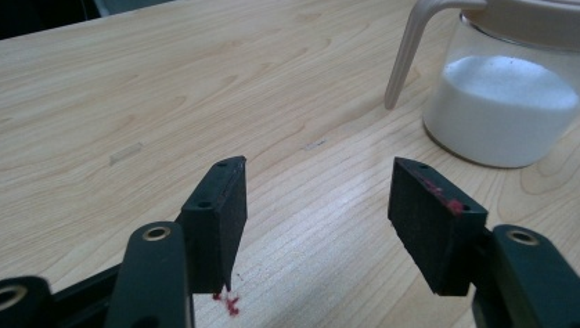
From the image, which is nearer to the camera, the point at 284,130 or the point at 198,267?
the point at 198,267

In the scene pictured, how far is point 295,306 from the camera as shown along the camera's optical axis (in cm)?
13.0

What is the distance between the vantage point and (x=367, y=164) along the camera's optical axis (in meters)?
0.19

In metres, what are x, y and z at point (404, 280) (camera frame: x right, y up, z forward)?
(0.053, -0.053, 0.137)

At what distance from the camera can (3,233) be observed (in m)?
0.16

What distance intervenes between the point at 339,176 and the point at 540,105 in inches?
4.33

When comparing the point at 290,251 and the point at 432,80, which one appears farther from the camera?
the point at 432,80

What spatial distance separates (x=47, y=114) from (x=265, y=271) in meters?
0.22

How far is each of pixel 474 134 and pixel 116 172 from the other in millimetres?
219

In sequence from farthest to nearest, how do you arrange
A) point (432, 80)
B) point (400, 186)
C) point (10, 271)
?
point (432, 80) > point (10, 271) > point (400, 186)

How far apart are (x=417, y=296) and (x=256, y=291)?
0.234 feet

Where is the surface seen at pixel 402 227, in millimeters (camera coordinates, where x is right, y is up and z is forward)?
(35, -20, 94)

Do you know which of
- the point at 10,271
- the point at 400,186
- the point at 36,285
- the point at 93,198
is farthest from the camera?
the point at 93,198

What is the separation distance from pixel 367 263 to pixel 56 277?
5.81 inches

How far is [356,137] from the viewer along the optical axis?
207 millimetres

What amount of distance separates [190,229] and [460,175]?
169 mm

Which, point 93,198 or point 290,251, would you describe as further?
point 93,198

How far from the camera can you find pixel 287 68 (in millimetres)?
276

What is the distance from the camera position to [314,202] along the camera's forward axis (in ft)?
0.56

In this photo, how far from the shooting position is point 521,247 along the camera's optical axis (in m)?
0.06

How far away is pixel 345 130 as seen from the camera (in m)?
0.21

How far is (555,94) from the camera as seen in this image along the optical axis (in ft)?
0.49

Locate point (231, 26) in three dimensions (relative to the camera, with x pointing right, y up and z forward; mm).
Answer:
(-67, 159, 347)
